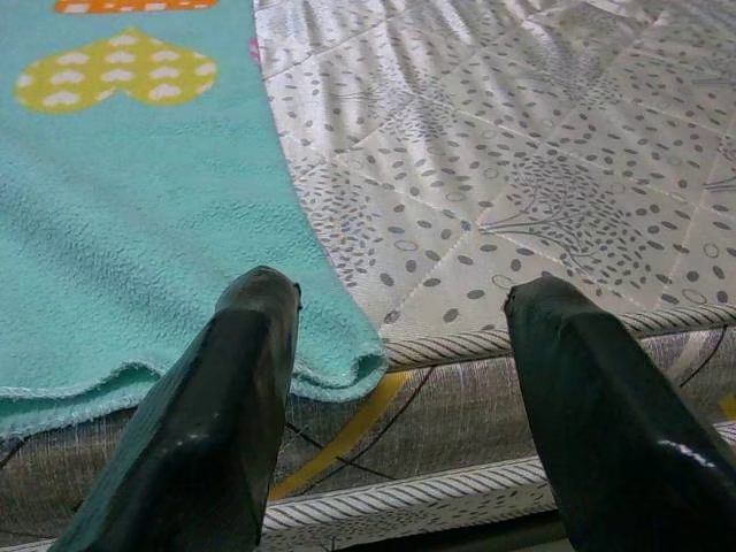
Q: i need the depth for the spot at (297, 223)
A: 0.239 metres
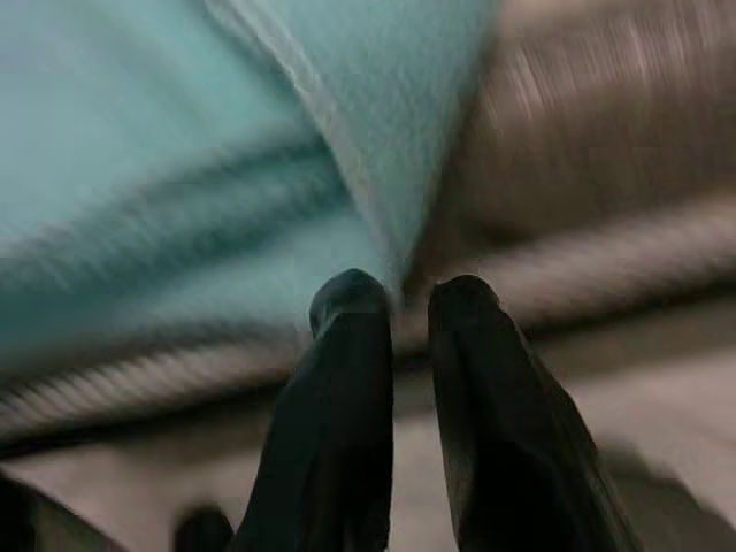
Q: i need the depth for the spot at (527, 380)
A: 0.065 metres
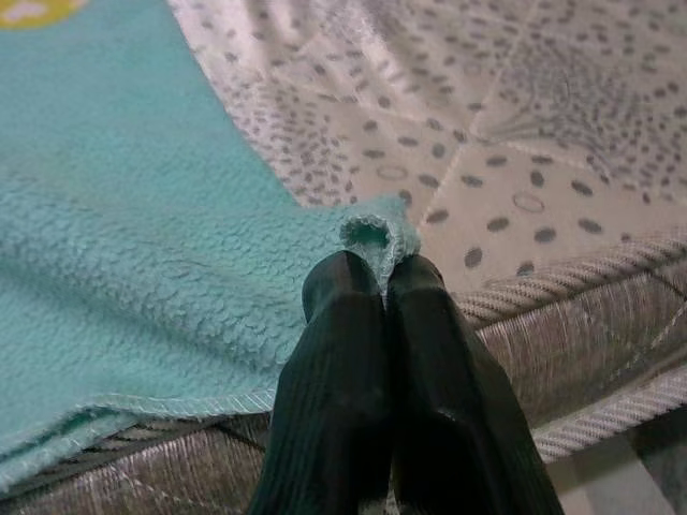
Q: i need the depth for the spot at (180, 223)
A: 0.141 metres
